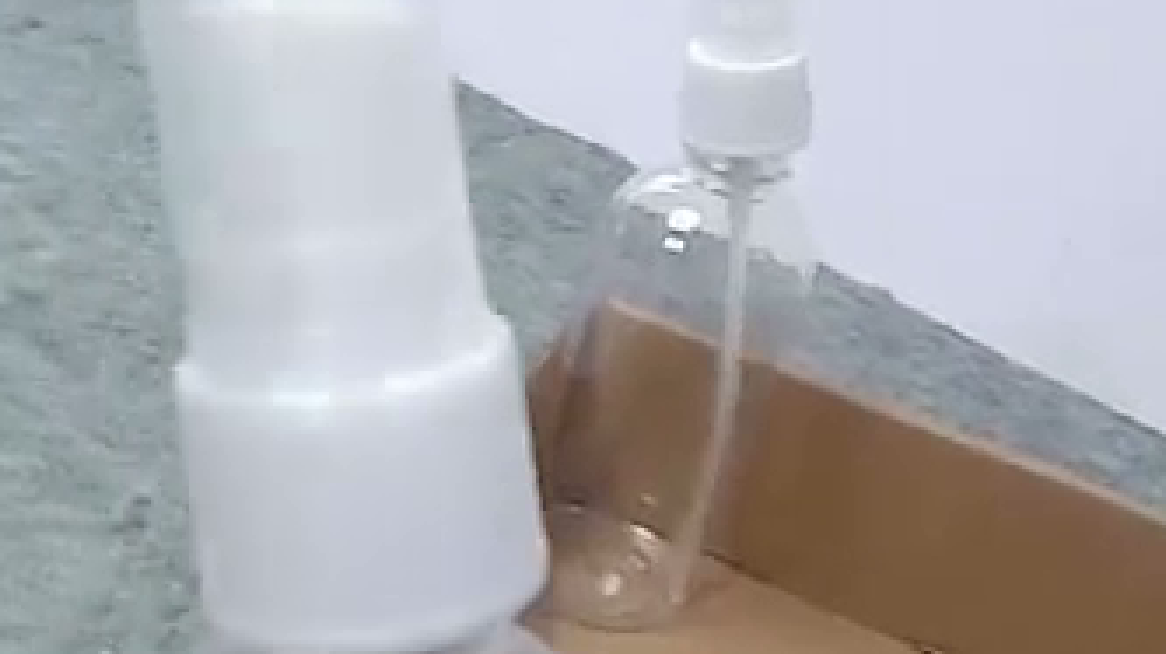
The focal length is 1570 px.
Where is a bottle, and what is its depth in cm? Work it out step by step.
Pixel: (709, 253)
Endpoints: (603, 238), (805, 307)
Apparent span = √((805 − 603)² + (307 − 238)²) = 213 px
Real span ≈ 4.3 cm
Distance from the camera = focal length × real span ÷ apparent span = 1570 × 4.3 ÷ 213 = 31.7 cm
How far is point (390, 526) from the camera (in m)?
0.096
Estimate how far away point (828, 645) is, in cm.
35.3
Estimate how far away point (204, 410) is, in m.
0.098
